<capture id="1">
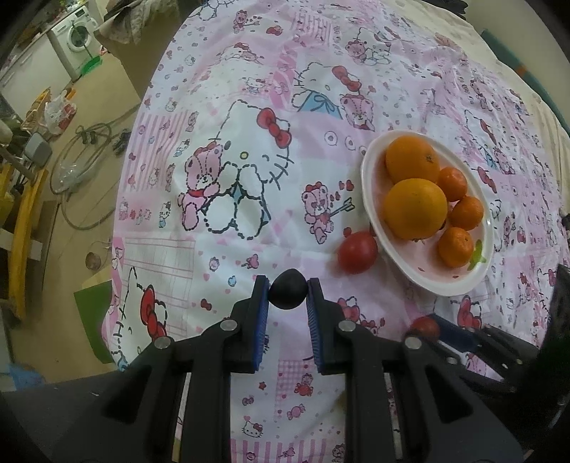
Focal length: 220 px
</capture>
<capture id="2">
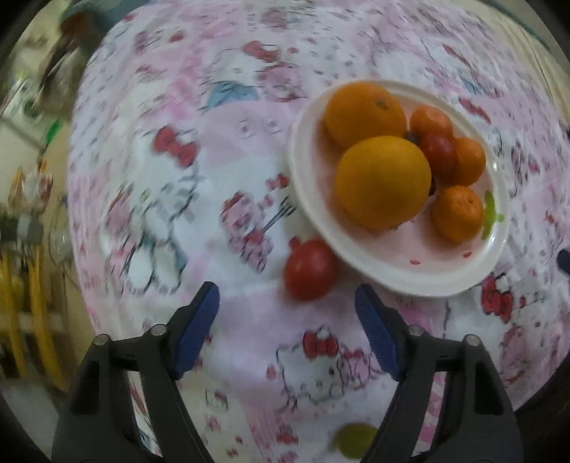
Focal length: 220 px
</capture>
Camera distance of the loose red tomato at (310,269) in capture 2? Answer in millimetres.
121 millimeters, roughly.
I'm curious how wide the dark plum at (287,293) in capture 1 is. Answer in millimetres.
I'd say 22 millimeters.
